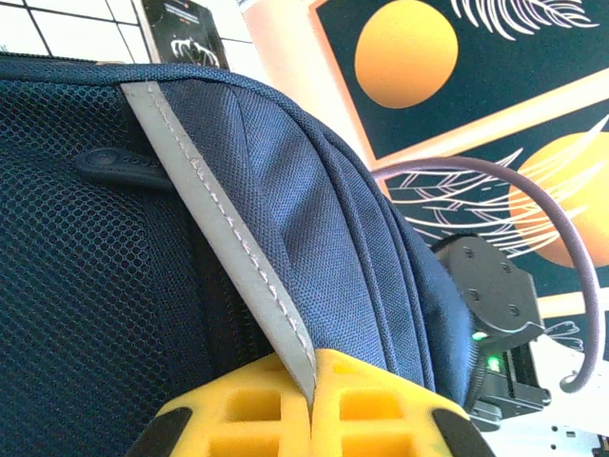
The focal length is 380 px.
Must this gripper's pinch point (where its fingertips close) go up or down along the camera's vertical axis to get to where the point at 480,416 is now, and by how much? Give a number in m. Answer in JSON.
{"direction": "down", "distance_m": 0.094}

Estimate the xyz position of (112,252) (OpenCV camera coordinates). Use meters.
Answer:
(-0.050, 0.006, 0.098)

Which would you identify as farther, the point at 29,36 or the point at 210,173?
the point at 29,36

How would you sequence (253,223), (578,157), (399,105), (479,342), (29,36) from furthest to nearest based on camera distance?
1. (399,105)
2. (578,157)
3. (29,36)
4. (479,342)
5. (253,223)

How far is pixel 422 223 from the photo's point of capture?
0.748 metres

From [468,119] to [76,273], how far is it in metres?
0.688

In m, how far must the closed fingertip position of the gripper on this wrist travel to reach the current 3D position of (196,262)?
0.040

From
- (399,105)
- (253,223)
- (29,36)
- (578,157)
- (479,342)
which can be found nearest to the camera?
(253,223)

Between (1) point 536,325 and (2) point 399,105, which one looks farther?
(2) point 399,105

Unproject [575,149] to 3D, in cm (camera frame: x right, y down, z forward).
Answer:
(43.8, -13.0, 59.9)

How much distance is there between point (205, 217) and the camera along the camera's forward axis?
3.46 inches

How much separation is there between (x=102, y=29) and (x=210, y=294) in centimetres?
46.2

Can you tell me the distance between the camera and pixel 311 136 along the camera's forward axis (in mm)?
124

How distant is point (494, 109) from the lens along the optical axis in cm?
63.1

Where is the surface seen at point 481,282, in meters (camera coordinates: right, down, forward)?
(0.097, 0.028, 0.202)

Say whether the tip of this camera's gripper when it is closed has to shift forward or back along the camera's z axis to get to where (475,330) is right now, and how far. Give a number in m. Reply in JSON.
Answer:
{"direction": "forward", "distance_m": 0.098}

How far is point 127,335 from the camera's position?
95 millimetres

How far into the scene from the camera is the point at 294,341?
0.076 m

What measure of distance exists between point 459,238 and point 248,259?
0.540ft

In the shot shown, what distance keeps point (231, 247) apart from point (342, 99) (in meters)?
0.711

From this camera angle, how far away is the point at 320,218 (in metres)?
0.111

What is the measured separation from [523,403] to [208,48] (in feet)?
1.892

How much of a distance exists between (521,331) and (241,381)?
0.594ft

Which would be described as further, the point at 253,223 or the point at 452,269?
the point at 452,269

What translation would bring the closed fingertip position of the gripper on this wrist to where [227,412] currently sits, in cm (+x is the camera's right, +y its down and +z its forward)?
(-1.5, -0.1, -2.6)

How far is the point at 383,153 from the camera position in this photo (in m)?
0.739

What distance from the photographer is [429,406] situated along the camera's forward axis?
6.5 centimetres
